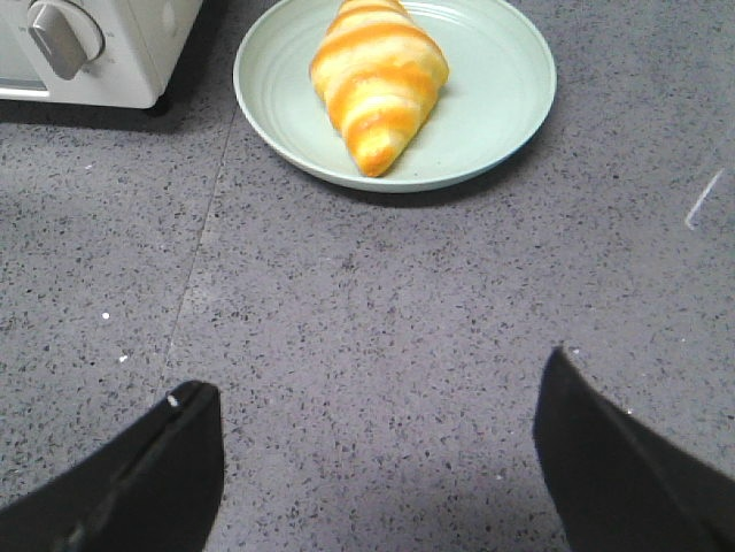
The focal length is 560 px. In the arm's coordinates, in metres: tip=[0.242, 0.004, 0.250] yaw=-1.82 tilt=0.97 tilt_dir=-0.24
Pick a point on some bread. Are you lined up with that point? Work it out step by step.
Bread: pixel (379, 71)
Going straight down, the gripper lands at: (386, 540)
Error right in the image ~ 0.004 m
Error up in the image ~ 0.232 m
Image right, in the arm's axes = (cos(yaw), sin(yaw)) = (cos(-1.82), sin(-1.82)) = (-0.247, -0.969)
Image up, in the arm's axes = (-sin(yaw), cos(yaw)) = (0.969, -0.247)
Move = error right * image right + error up * image up = 0.004 * (-0.247, -0.969) + 0.232 * (0.969, -0.247) = (0.224, -0.061) m
New position = tip + move = (0.242, 0.004) + (0.224, -0.061) = (0.466, -0.057) m
Length of the move = sqrt(0.224**2 + (-0.061)**2) = 0.232 m
Lined up (within 0.02 m)? 0.232 >= 0.02, so no
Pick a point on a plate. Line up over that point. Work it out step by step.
Plate: pixel (496, 98)
Going straight down, the gripper lands at: (386, 540)
Error right in the image ~ 0.078 m
Error up in the image ~ 0.253 m
Image right, in the arm's axes = (cos(yaw), sin(yaw)) = (cos(-1.82), sin(-1.82)) = (-0.247, -0.969)
Image up, in the arm's axes = (-sin(yaw), cos(yaw)) = (0.969, -0.247)
Move = error right * image right + error up * image up = 0.078 * (-0.247, -0.969) + 0.253 * (0.969, -0.247) = (0.226, -0.138) m
New position = tip + move = (0.242, 0.004) + (0.226, -0.138) = (0.468, -0.134) m
Length of the move = sqrt(0.226**2 + (-0.138)**2) = 0.265 m
Lined up already (within 0.02 m)? 0.265 >= 0.02, so no
